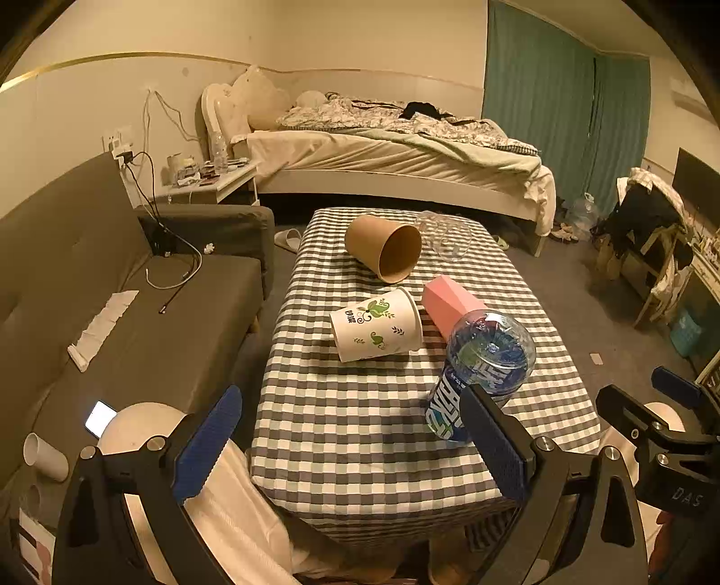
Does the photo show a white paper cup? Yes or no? Yes.
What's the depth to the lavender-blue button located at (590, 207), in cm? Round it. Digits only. Not in view.
